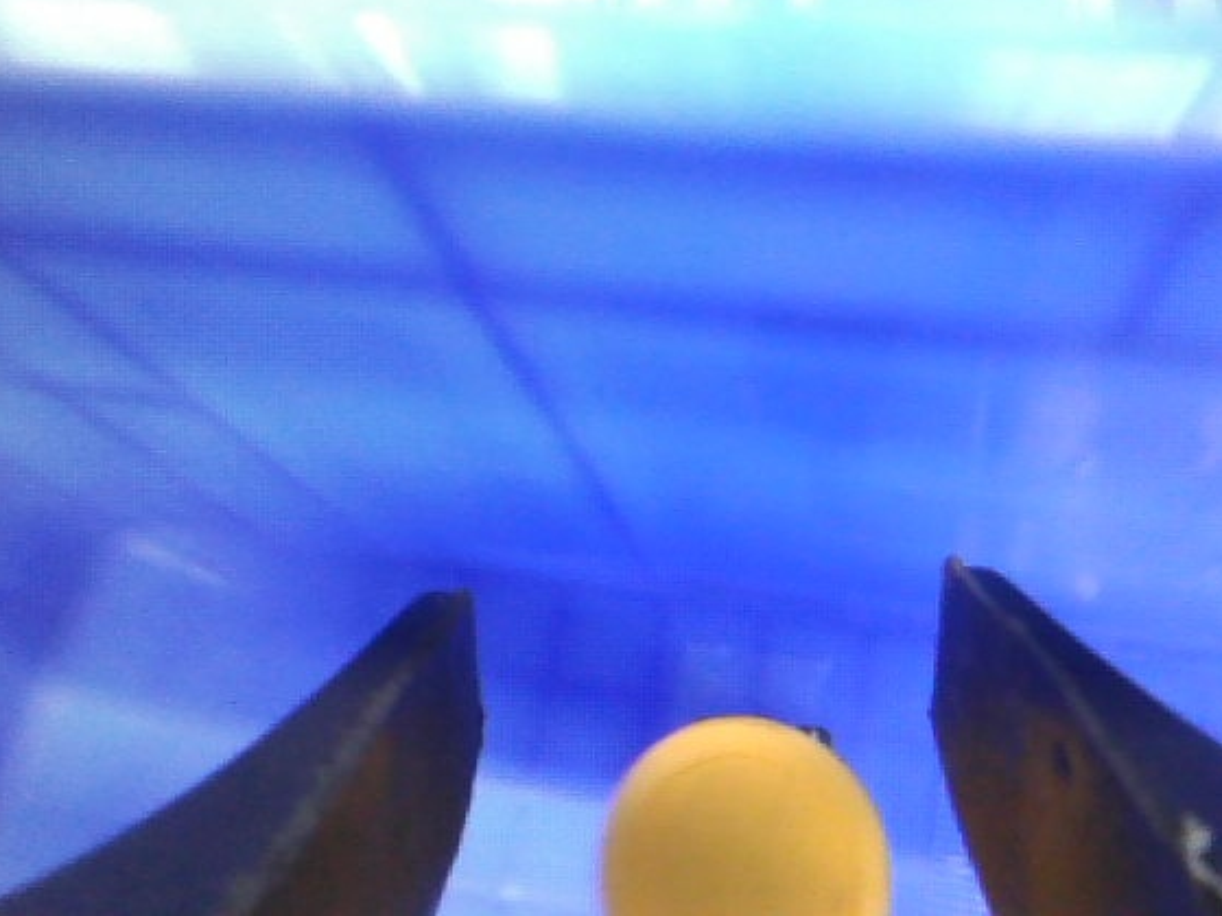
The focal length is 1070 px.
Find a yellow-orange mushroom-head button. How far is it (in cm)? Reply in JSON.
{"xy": [742, 818], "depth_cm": 14.1}
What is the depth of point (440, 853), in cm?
10.3
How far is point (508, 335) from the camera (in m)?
0.127
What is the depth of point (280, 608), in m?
0.237
